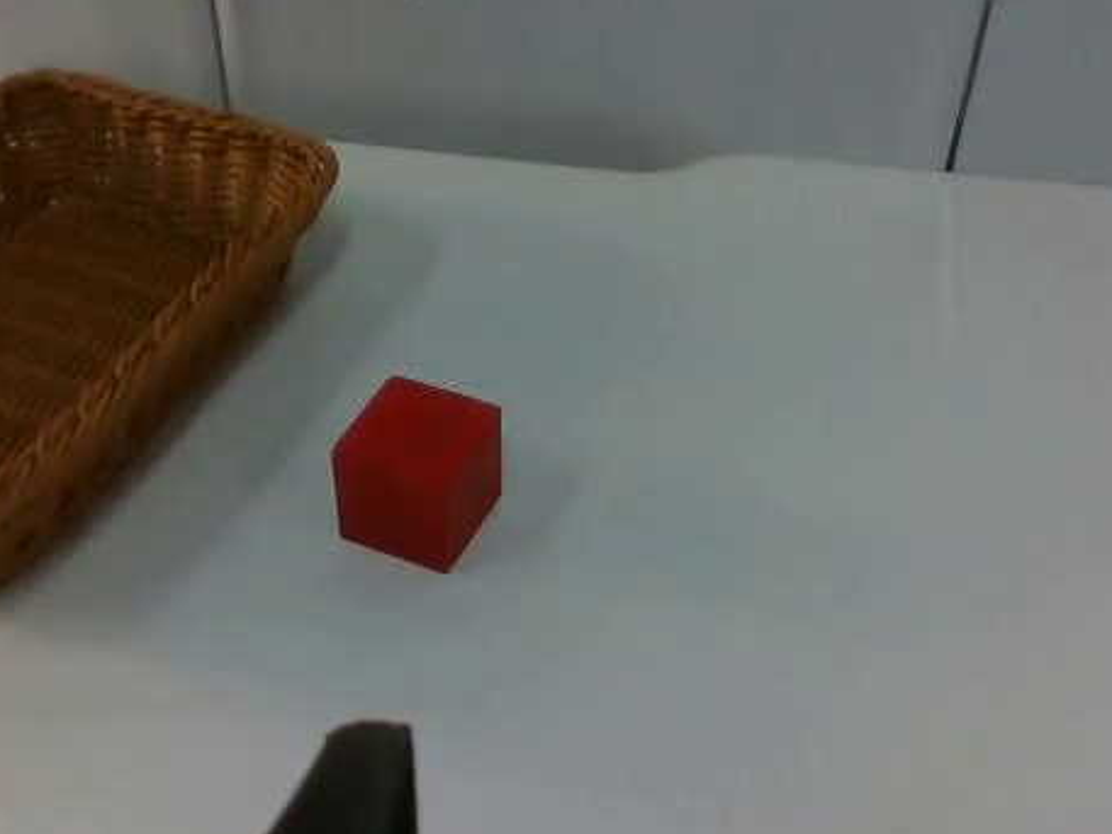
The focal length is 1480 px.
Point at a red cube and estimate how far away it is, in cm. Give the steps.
Pixel: (419, 458)
Endpoints: (390, 552), (444, 390)
Apparent size = sqrt((444 - 390)^2 + (552 - 390)^2) = 171 px
Physical size ≈ 6.6 cm
Depth = focal length * physical size / apparent size = 1480 * 6.6 / 171 = 57.1 cm
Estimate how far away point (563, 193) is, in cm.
76.6
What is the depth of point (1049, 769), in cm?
50.3
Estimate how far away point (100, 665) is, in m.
0.543
